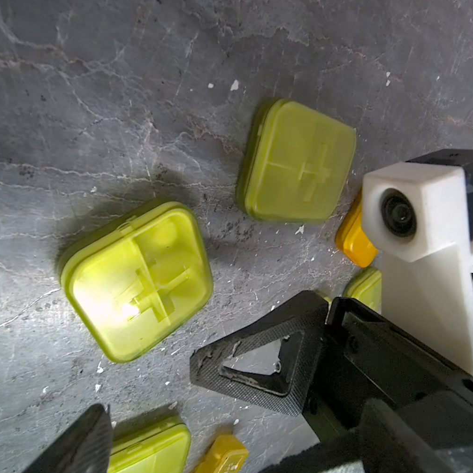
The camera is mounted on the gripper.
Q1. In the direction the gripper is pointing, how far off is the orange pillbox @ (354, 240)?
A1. It's 21.3 cm.

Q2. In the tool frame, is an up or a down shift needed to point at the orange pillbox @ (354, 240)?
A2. It's down.

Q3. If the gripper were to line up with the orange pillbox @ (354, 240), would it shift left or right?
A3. It's right for the orange pillbox @ (354, 240).

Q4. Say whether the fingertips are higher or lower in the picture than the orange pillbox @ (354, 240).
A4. In the picture, the fingertips appear lower than the orange pillbox @ (354, 240).

